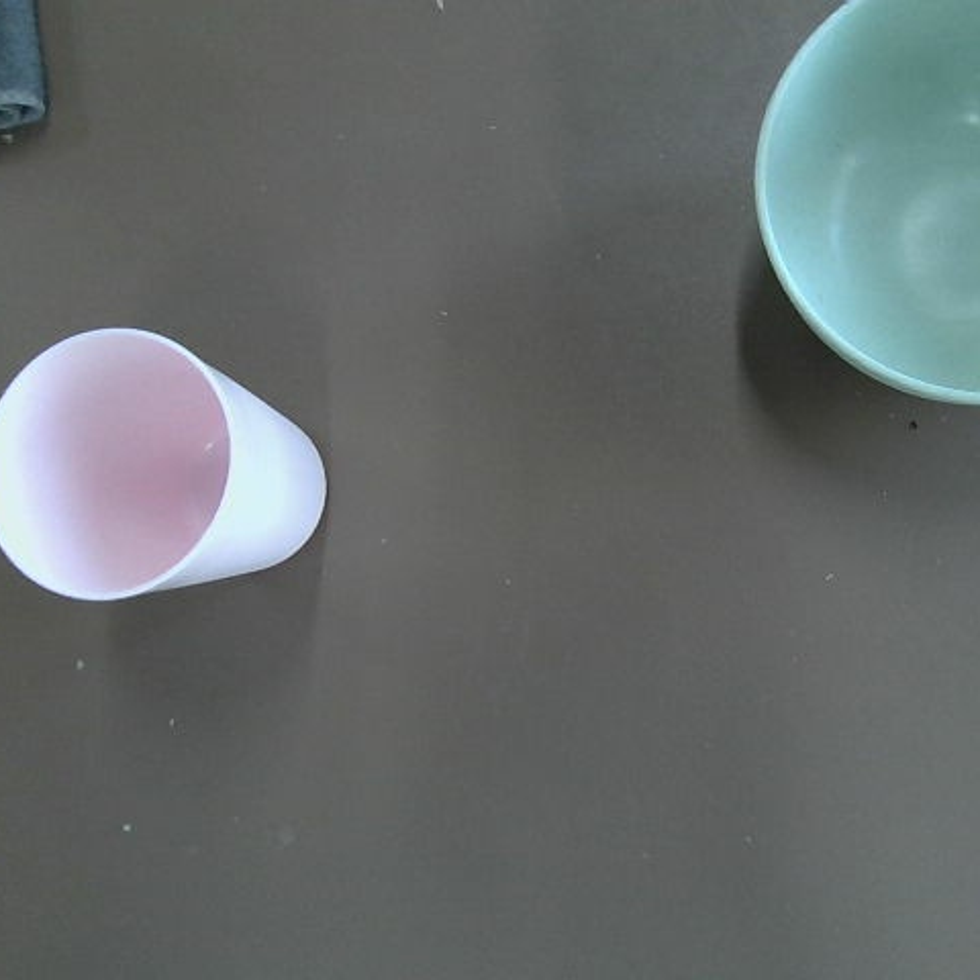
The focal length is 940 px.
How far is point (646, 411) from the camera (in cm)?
32.9
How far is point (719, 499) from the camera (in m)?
0.32
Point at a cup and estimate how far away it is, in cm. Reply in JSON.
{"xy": [139, 474], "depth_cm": 32.2}
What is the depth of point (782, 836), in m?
0.31
